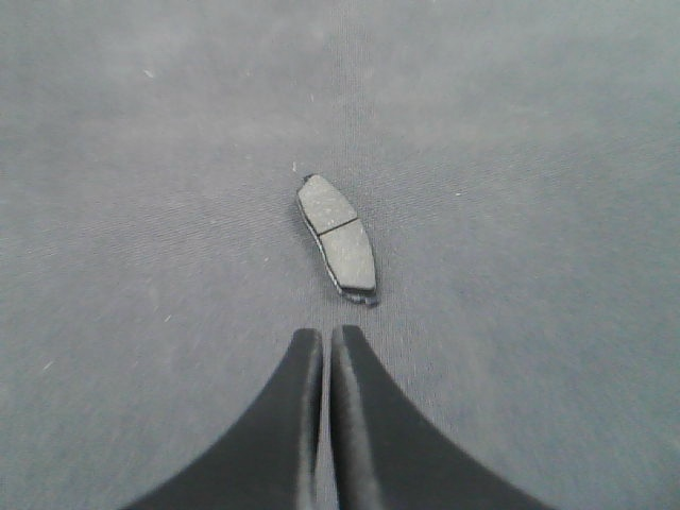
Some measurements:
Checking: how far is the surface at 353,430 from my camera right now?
8.0 cm

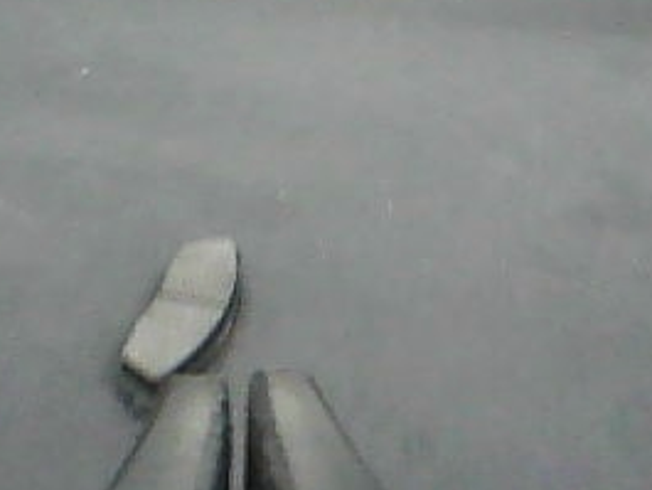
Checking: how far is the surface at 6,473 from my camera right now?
45.9 cm

